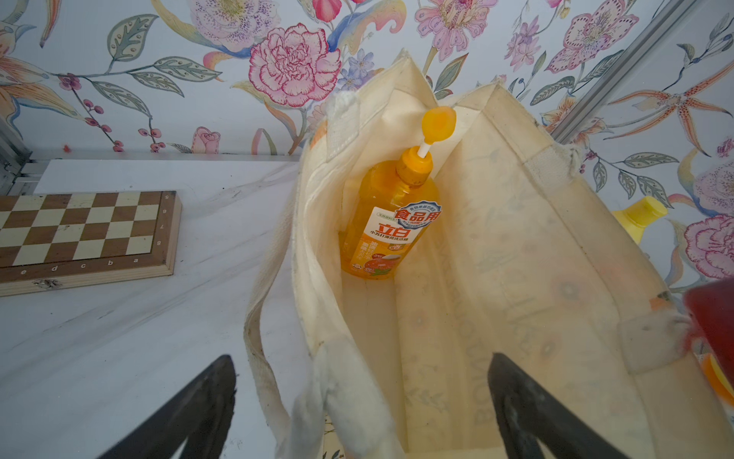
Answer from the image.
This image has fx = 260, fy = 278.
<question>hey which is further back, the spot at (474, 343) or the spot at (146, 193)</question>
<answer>spot at (146, 193)</answer>
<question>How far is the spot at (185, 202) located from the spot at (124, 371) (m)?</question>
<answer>0.235</answer>
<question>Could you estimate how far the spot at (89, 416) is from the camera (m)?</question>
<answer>0.261</answer>
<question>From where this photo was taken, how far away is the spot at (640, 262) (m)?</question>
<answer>0.177</answer>
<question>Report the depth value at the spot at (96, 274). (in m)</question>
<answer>0.311</answer>
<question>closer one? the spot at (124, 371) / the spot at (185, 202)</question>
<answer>spot at (124, 371)</answer>
